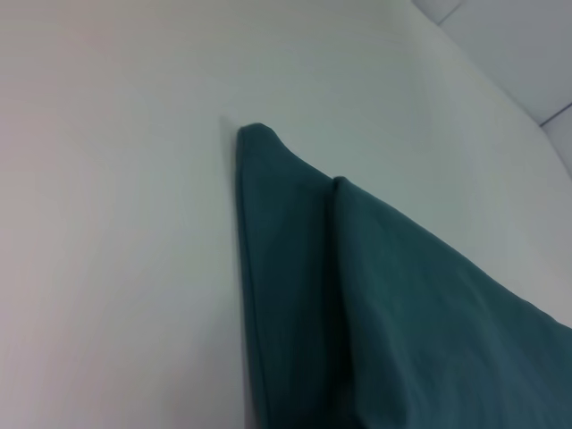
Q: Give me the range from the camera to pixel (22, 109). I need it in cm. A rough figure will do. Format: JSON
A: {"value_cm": 22}
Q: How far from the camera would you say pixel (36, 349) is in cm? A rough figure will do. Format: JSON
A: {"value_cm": 17}
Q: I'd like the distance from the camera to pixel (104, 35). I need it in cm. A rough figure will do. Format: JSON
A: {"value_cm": 29}
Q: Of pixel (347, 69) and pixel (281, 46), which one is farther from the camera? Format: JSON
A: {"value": "pixel (347, 69)"}
